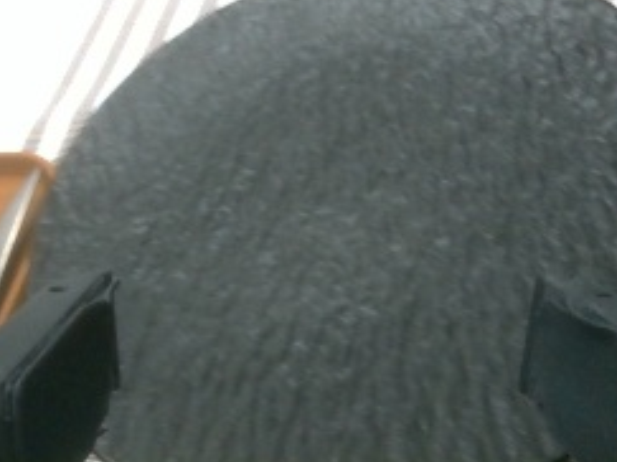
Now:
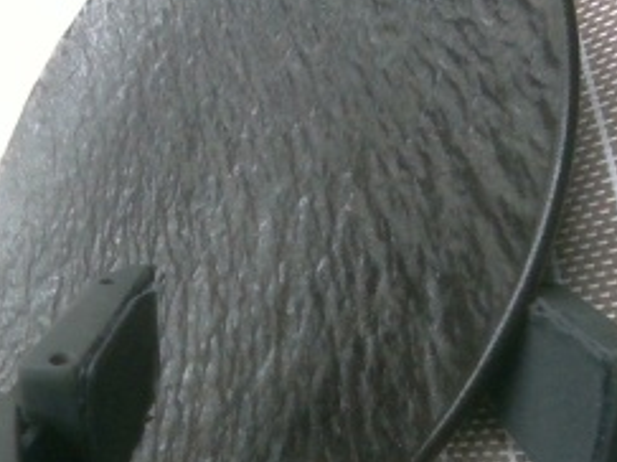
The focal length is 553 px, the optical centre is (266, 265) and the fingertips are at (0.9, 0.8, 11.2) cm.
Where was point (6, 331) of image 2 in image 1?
[81, 250]
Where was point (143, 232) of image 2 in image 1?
[260, 212]
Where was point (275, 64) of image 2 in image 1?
[432, 124]
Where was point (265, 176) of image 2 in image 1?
[404, 209]
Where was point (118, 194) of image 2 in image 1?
[235, 169]
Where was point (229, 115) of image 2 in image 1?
[376, 148]
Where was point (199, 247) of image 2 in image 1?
[324, 245]
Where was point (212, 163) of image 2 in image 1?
[350, 180]
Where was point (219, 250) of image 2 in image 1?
[346, 254]
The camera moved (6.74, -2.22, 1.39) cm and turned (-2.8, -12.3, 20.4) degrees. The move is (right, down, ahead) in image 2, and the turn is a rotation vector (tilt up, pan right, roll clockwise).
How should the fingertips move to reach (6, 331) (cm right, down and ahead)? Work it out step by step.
Match in image 1: (81, 250)
Lens distortion: small
With the camera's turn undone = (81, 250) rotated by (2.8, 12.3, -20.4) degrees = (205, 267)
Shift in x = 205 - 6 = 199 px
Pixels from centre = 205 - 266 = -61 px
Depth = (focal length · move right - pixels from centre · move ahead) / shift = (553 · 6.74 - (-61) · 1.39) / 199 = (3727.22 - (-84.79)) / 199 = 3812.01 / 199 = 19.2 cm
Right of the camera = (x - centre x) · depth / focal length = (6 - 266) · 19.2 / 553 = -9.0 cm
Down from the camera = (y - centre y) · depth / focal length = (331 - 265) · 19.2 / 553 = 2.3 cm
From the fingertips = (right, down, depth) - fingertips = (-9.0, 2.3, 19.2) - (0.9, 0.8, 11.2) = (-9.9, 1.5, 8.0) cm
Between the fingers? no
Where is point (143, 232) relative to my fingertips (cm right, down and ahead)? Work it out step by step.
Match in image 1: (260, 212)
Lens distortion: small
With the camera's turn undone = (260, 212) rotated by (2.8, 12.3, -20.4) degrees = (354, 168)
Shift in x = 354 - 143 = 211 px
Pixels from centre = 354 - 266 = 88 px
Depth = (focal length · move right - pixels from centre · move ahead) / shift = (553 · 6.74 - 88 · 1.39) / 211 = (3727.22 - 122.32) / 211 = 3604.9 / 211 = 17.1 cm
Right of the camera = (x - centre x) · depth / focal length = (143 - 266) · 17.1 / 553 = -3.8 cm
Down from the camera = (y - centre y) · depth / focal length = (232 - 265) · 17.1 / 553 = -1.0 cm
From the fingertips = (right, down, depth) - fingertips = (-3.8, -1.0, 17.1) - (0.9, 0.8, 11.2) = (-4.7, -1.8, 5.9) cm
Between the fingers? no
